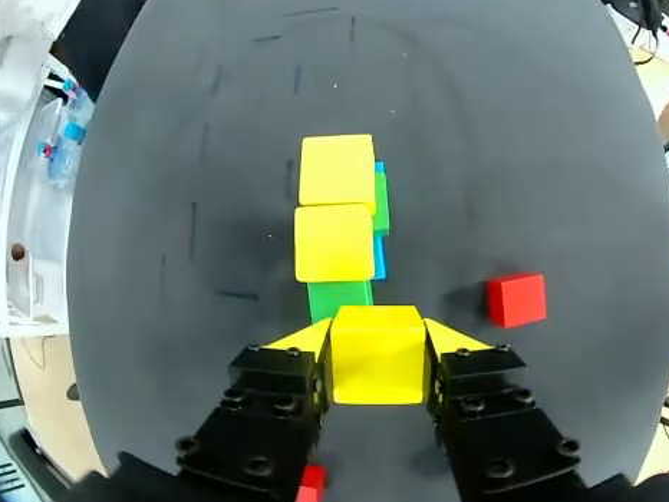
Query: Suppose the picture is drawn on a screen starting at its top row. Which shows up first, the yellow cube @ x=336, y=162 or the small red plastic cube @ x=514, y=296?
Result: The yellow cube.
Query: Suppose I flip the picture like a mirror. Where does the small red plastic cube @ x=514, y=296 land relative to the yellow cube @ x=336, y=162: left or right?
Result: Left.
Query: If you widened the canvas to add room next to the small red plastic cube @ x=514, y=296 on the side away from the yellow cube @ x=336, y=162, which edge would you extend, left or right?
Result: Right.
